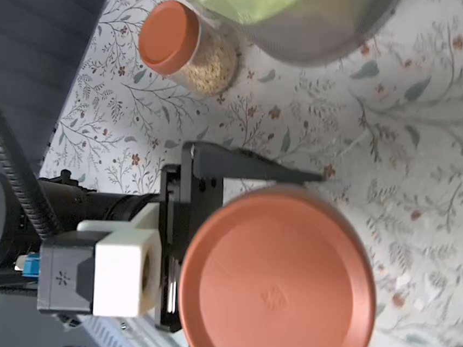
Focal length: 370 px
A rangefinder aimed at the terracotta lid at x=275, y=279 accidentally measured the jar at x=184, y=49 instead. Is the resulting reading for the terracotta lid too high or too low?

too high

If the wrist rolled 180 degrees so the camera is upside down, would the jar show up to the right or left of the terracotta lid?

right

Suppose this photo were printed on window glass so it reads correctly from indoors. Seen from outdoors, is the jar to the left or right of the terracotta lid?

right

